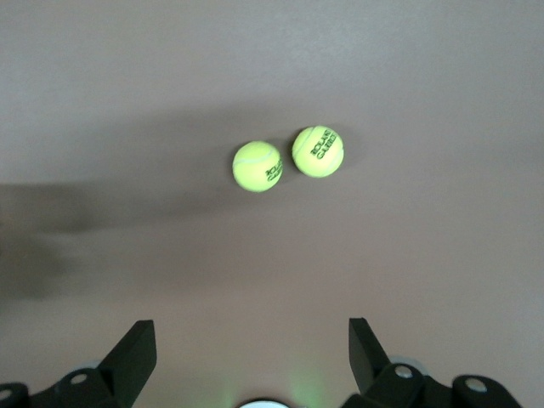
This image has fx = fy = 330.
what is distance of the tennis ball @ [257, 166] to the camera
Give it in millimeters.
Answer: 428 millimetres
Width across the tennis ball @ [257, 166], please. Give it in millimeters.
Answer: 66 millimetres
